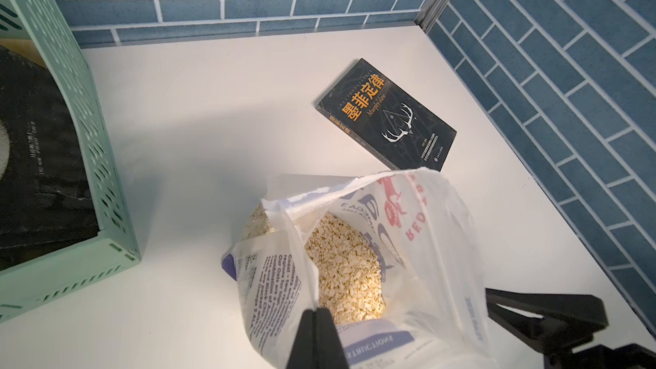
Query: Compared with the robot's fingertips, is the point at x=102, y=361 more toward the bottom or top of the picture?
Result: bottom
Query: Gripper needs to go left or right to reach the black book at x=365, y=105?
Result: right
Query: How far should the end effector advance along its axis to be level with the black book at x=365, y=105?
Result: roughly 36.0 cm
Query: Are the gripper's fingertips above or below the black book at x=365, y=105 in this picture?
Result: below
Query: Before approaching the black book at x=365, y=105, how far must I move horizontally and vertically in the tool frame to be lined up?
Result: right: 8.0 cm, then down: 3.3 cm
